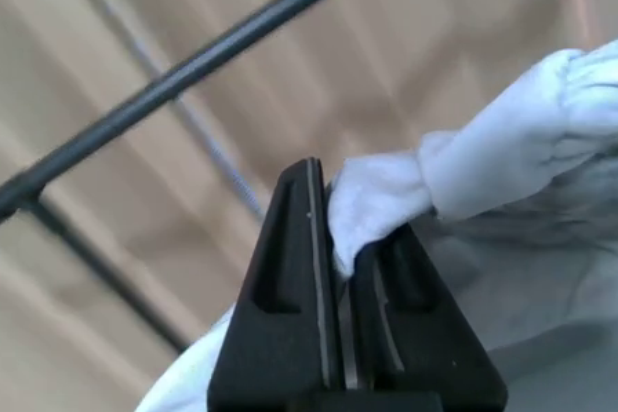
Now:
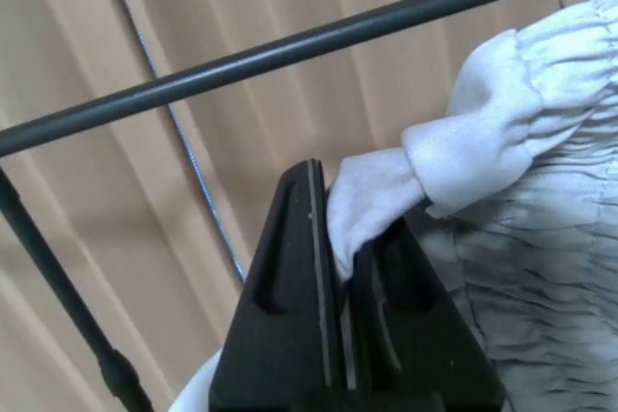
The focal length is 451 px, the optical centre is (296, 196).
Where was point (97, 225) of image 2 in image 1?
[144, 241]
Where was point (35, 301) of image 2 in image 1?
[107, 330]
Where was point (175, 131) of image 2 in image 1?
[191, 125]
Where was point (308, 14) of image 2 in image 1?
out of view
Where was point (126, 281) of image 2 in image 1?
[185, 289]
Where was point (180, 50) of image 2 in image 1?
[177, 48]
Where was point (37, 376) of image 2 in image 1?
[128, 402]
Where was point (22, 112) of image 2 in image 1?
[48, 150]
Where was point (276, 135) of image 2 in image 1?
[290, 105]
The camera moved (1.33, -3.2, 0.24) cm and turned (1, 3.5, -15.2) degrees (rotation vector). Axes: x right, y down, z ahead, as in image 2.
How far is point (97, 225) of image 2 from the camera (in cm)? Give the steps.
Same point in image 1: (144, 241)
Lens distortion: small
Without the rotation = (144, 241) rotated by (-1, -3.5, 15.2) degrees = (105, 204)
Disparity in y = 204 - 225 = -21 px
Pixels from centre = 204 - 196 = 8 px
Depth = (focal length × move down - pixels from centre × move ahead) / disparity = (451 × (-3.2) - 8 × 0.24) / (-21) = (-1443.2 - 1.92) / (-21) = -1445.12 / (-21) = 68.8 cm
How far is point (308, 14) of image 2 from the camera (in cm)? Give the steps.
Same point in image 1: out of view, so can't triangulate
Depth ≈ 50.7 cm
